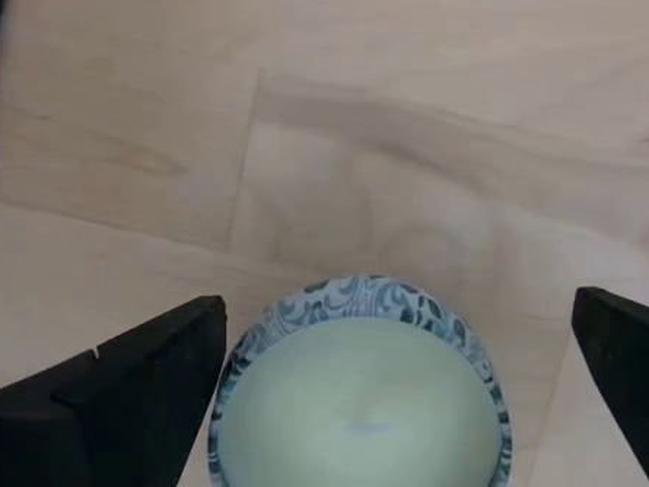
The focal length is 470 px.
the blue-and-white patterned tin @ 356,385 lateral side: left
